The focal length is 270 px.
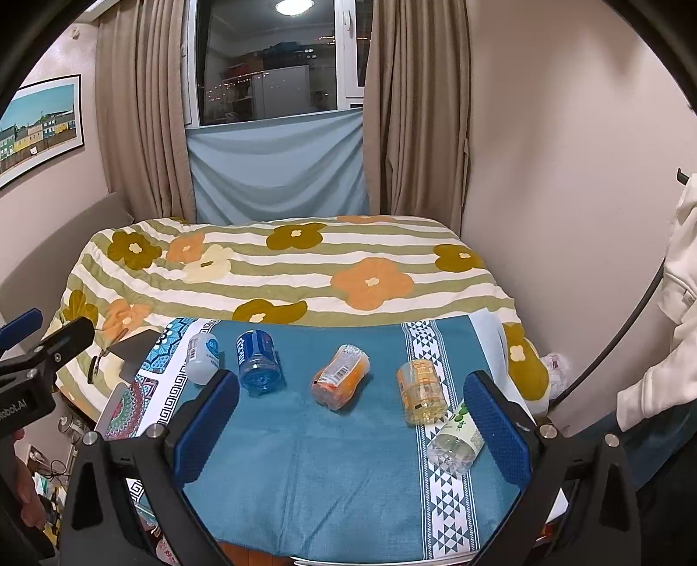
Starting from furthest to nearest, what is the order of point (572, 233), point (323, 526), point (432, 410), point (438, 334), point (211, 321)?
point (572, 233) → point (211, 321) → point (438, 334) → point (432, 410) → point (323, 526)

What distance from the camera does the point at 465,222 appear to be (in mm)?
1397

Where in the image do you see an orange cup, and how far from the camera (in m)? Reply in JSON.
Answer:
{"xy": [342, 377], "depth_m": 0.351}

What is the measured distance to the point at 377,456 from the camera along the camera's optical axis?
0.30 m

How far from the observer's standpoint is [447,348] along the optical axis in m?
0.45

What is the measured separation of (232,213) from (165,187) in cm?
49.0

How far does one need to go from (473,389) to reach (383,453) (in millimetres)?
278

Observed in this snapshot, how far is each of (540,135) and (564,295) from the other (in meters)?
0.58

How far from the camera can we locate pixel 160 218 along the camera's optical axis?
135.6 centimetres

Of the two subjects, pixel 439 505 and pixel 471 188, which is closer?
pixel 439 505

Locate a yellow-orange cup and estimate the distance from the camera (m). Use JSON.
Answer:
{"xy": [424, 392], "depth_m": 0.324}

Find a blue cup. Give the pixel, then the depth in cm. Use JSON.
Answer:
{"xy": [259, 358], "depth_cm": 37.2}

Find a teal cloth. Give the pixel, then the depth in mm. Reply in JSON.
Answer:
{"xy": [331, 471], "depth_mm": 285}

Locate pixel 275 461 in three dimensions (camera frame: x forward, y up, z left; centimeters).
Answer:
(29.4, -23.8, 9.9)

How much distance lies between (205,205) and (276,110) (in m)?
0.75

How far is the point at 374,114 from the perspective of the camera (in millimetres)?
1183

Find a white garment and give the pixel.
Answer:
(681,261)

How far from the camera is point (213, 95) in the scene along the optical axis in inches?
46.60

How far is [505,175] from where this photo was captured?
950mm

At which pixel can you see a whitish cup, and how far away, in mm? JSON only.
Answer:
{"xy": [202, 353], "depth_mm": 381}

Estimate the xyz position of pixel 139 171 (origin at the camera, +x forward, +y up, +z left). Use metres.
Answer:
(1.153, 0.694, 1.250)

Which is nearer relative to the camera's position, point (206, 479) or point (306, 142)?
point (206, 479)

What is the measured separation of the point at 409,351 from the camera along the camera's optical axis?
45.5 centimetres
